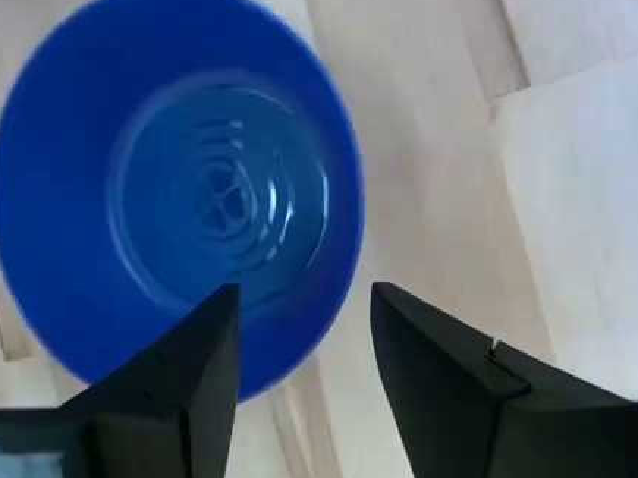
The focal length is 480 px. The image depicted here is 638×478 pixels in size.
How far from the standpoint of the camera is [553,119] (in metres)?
0.148

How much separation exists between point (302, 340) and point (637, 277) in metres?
0.099

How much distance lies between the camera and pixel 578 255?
0.150 metres

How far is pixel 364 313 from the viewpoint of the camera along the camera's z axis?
6.54 inches

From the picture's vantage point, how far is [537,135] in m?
0.150

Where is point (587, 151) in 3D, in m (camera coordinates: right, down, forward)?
(0.078, -0.026, 0.147)

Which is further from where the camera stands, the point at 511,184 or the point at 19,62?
the point at 19,62

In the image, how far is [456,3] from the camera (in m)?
0.151

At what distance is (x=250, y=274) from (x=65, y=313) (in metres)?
0.064

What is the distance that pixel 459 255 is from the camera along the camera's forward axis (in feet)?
0.517

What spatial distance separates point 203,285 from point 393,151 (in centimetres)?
8.5

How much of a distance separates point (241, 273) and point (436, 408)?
10.9 centimetres

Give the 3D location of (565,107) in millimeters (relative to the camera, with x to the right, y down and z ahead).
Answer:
(72, -39, 147)

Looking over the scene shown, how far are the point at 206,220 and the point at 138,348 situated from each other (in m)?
0.052

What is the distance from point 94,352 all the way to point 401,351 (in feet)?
0.346

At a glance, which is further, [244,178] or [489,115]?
[244,178]

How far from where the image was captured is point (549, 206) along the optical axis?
0.493 feet

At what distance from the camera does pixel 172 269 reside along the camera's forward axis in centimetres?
18.0

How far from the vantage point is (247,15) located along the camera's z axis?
126 mm

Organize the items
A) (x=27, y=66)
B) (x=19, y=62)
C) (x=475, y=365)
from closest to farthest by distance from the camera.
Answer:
(x=475, y=365) < (x=27, y=66) < (x=19, y=62)

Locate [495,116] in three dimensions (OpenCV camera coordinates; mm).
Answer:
(54, -38, 152)

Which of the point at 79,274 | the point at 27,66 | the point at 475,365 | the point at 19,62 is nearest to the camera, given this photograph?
the point at 475,365
